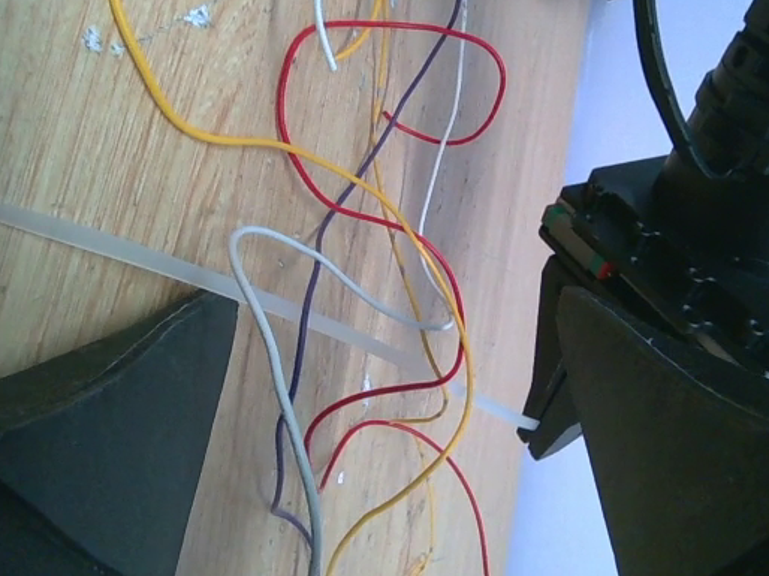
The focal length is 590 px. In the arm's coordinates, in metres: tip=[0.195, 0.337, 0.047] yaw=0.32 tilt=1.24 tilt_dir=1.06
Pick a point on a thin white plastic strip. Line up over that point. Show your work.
Thin white plastic strip: at (72, 234)
Going straight down, the gripper lands at: (251, 280)
Error right in the picture ≈ -0.054 m
Error up in the picture ≈ 0.023 m
Picture right, in the arm's axes = (cos(yaw), sin(yaw)) = (cos(0.32), sin(0.32)) = (0.949, 0.315)
Picture up, in the arm's axes = (-sin(yaw), cos(yaw)) = (-0.315, 0.949)
Move = error right × picture right + error up × picture up = -0.054 × (0.949, 0.315) + 0.023 × (-0.315, 0.949) = (-0.058, 0.005) m
Goal = tip + move = (0.195, 0.337) + (-0.058, 0.005) = (0.137, 0.342) m
Distance to move = √((-0.058)² + 0.005²) = 0.058 m
Lined up to begin with (within 0.02 m)? 0.058 ≥ 0.02, so no
